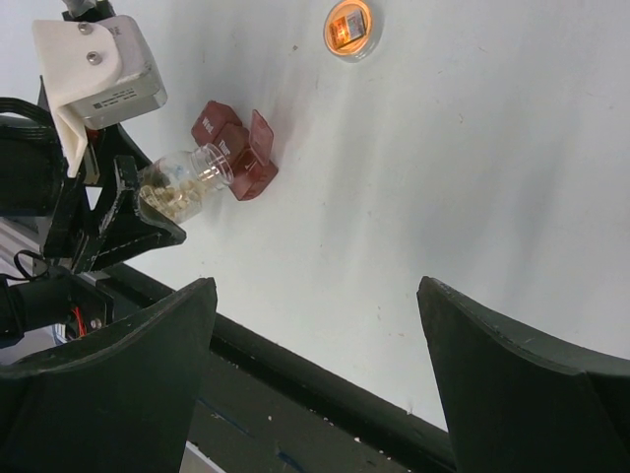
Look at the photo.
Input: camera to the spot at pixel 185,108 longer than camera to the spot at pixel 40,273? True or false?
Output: false
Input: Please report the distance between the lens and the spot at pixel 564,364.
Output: The spot at pixel 564,364 lies at roughly 66 mm from the camera.
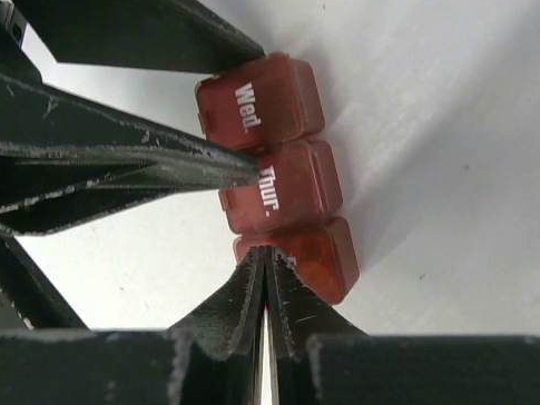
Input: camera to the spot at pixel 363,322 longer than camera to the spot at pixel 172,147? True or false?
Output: true
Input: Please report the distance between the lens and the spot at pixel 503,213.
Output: The spot at pixel 503,213 lies at roughly 136 mm from the camera.
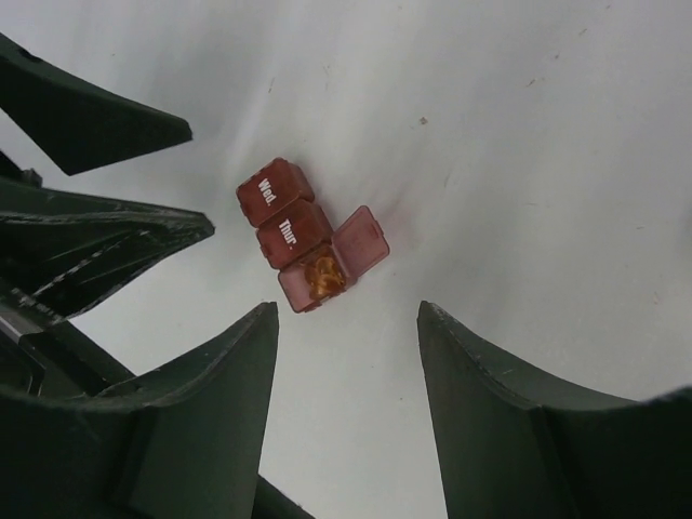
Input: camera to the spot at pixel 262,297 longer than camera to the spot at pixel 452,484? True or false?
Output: true
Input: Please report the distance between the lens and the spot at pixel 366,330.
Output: The spot at pixel 366,330 lies at roughly 250 mm from the camera.
